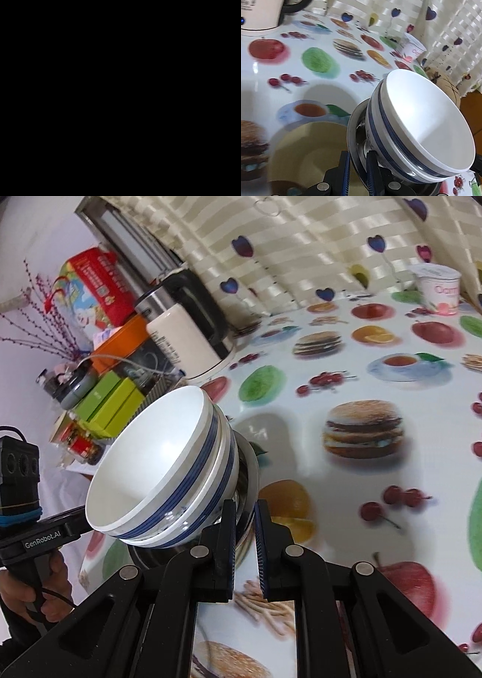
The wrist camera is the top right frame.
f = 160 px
**Question:** checking depth order, the yellow plate at (x=306, y=156) or the metal bowl at (x=355, y=133) nearer the camera?
[A] the metal bowl [B] the yellow plate
**Answer:** A

**Question:** Distance from camera: which is greater, the surface at (x=413, y=121) or the surface at (x=383, y=54)?
[A] the surface at (x=383, y=54) [B] the surface at (x=413, y=121)
**Answer:** A

**Question:** From where the camera stands, is the surface at (x=308, y=79) or the surface at (x=363, y=21) closer?
[A] the surface at (x=308, y=79) [B] the surface at (x=363, y=21)
**Answer:** A

**Question:** camera to the surface at (x=469, y=47) distance pls
[A] 3946 mm [B] 831 mm [C] 1810 mm [D] 381 mm
**Answer:** B

**Question:** Please identify which of the surface at (x=333, y=177) and the surface at (x=296, y=51) is nearest the camera.
[A] the surface at (x=296, y=51) [B] the surface at (x=333, y=177)
**Answer:** B

**Question:** How long would a straight line from the yellow plate at (x=306, y=156) to the surface at (x=413, y=121) be?
[A] 127 mm [B] 23 mm [C] 40 mm [D] 71 mm
**Answer:** A

